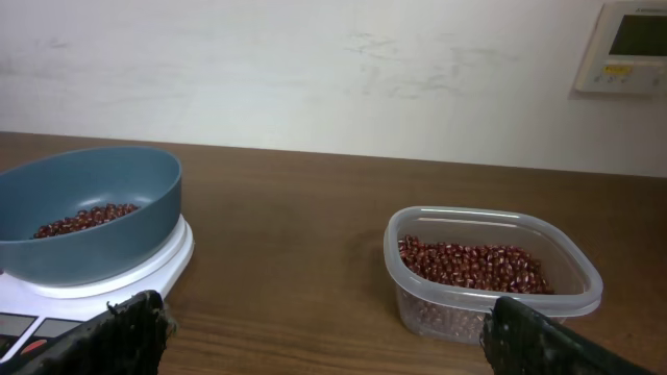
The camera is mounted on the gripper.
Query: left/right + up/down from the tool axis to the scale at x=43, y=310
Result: 9 inches to the left, then 5 inches down
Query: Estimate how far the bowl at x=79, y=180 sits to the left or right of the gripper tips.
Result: 11 inches to the left
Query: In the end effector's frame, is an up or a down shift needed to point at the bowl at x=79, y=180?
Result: Down
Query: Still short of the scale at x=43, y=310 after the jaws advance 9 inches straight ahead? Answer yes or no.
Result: No
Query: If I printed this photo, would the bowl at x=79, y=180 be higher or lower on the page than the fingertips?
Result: Higher
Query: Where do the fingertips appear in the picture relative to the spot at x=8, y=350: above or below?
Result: Above
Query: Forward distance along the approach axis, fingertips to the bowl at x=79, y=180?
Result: Roughly 10 inches
